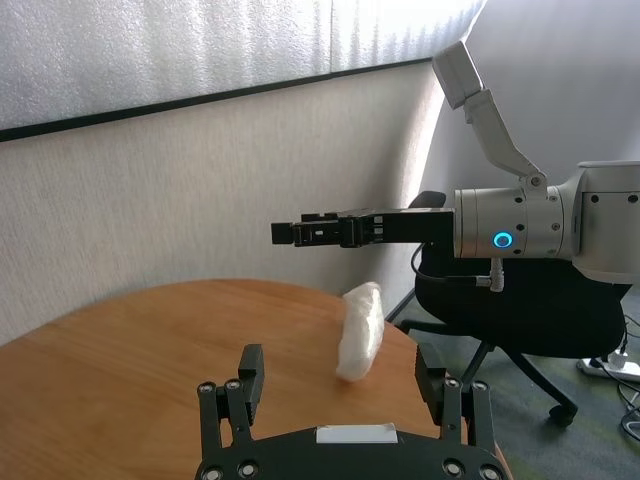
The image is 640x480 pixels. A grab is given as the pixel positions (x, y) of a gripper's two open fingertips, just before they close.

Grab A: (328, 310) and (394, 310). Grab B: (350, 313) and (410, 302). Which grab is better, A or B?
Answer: A

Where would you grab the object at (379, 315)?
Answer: [[327, 322], [401, 326]]

